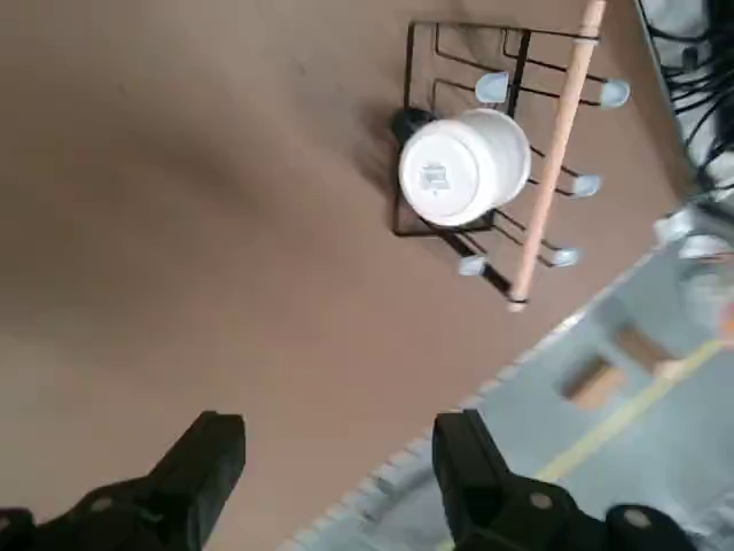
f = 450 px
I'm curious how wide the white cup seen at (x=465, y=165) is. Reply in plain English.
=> Just about 8.5 centimeters.
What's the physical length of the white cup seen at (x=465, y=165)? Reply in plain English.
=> 12.7 centimeters.
